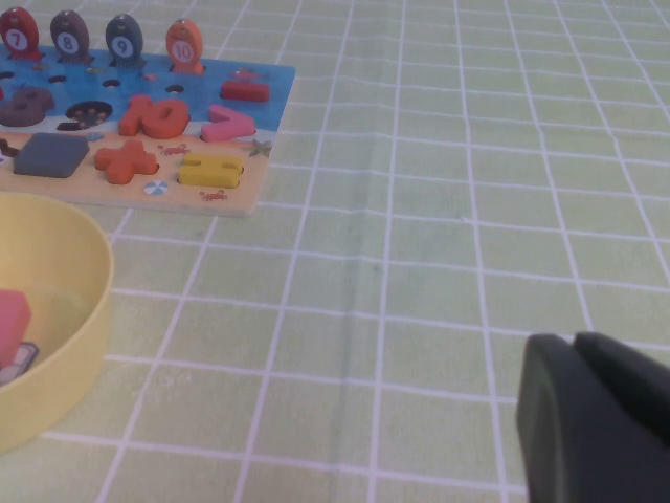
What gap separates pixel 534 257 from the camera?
34.4 cm

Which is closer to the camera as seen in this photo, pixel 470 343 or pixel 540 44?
pixel 470 343

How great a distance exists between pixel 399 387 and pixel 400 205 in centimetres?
13.6

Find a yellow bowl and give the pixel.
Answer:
[89, 304]

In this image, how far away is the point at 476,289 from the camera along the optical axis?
325 mm

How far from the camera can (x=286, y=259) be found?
0.34 m

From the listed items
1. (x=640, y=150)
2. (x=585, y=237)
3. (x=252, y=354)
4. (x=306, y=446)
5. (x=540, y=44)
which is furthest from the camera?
(x=540, y=44)

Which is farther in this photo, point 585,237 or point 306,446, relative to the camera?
point 585,237

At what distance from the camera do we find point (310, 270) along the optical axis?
13.28 inches

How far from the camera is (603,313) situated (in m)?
0.31

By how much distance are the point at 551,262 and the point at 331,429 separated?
0.515 ft

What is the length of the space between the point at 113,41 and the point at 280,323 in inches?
12.04

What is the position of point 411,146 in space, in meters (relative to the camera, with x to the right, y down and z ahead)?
(0.058, -0.077, 0.430)

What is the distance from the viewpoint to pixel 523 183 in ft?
1.30

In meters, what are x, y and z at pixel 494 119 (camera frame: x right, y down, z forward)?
(0.120, -0.099, 0.455)

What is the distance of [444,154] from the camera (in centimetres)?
42.1

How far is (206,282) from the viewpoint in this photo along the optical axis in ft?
1.09

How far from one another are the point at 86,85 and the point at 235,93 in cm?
11.2
